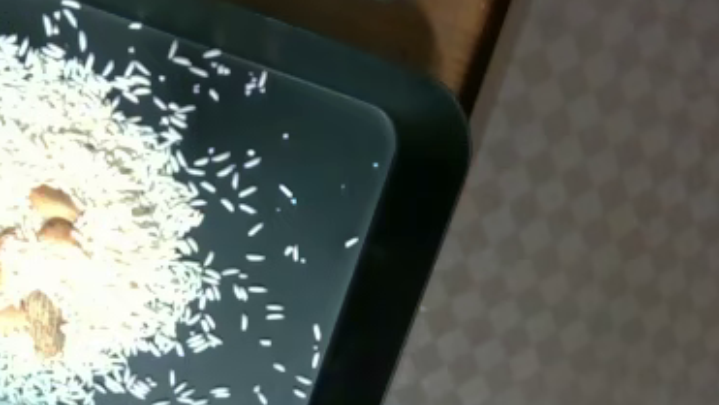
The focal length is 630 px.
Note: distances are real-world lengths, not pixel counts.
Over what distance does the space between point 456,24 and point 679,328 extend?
170mm

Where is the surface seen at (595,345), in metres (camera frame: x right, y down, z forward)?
(0.101, 0.063, 0.287)

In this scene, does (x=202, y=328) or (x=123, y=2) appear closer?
(x=123, y=2)

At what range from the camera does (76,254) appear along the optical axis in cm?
20.8

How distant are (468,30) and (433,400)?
0.149 meters

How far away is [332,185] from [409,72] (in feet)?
0.182

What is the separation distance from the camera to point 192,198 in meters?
0.223

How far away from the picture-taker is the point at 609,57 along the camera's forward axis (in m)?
0.268

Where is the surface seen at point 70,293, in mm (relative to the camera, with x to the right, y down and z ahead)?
(-102, 32, 209)

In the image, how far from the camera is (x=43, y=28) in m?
0.200

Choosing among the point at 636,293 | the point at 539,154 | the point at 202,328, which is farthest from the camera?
the point at 636,293

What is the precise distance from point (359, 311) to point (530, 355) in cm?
8.3

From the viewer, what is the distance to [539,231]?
0.270 metres

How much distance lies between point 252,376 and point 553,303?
5.12 inches

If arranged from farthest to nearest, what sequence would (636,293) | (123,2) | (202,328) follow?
(636,293) → (202,328) → (123,2)

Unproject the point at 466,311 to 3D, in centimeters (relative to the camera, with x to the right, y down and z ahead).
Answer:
(4.2, 4.5, 26.5)

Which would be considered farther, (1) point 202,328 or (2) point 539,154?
(2) point 539,154

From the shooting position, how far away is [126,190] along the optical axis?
21.3 centimetres

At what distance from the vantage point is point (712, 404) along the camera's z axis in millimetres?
312

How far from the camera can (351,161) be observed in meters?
0.241

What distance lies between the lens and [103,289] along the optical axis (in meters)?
0.213

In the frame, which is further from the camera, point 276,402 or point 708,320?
point 708,320

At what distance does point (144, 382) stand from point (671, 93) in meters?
0.241
